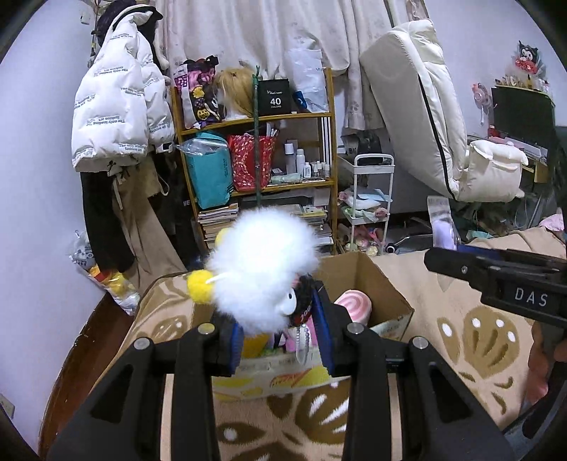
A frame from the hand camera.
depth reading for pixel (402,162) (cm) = 96
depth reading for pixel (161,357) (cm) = 6
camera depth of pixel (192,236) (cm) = 106
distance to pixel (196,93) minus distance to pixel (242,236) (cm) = 62
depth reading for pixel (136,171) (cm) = 77
